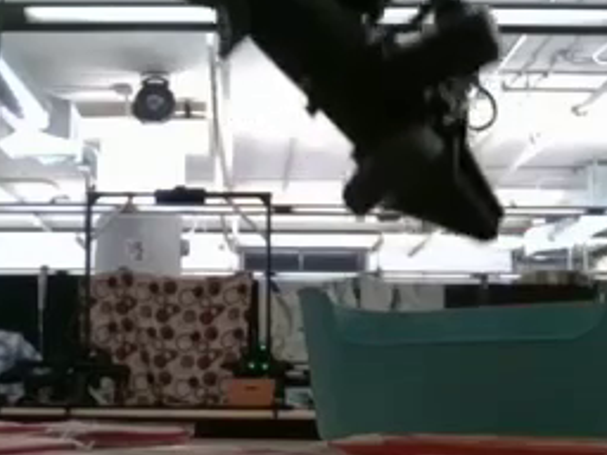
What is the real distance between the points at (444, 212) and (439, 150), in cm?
7.8
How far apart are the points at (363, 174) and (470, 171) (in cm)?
12.9
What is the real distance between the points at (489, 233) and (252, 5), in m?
0.200
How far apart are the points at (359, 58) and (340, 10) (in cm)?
3.2
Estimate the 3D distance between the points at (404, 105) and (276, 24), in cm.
9.1
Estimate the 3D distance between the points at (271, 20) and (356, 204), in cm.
12.9
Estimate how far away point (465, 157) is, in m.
0.512
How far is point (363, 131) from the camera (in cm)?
47.8
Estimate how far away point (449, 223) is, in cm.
48.1
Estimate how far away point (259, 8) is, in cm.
46.3
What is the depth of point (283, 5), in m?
0.459
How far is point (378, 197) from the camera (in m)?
0.424
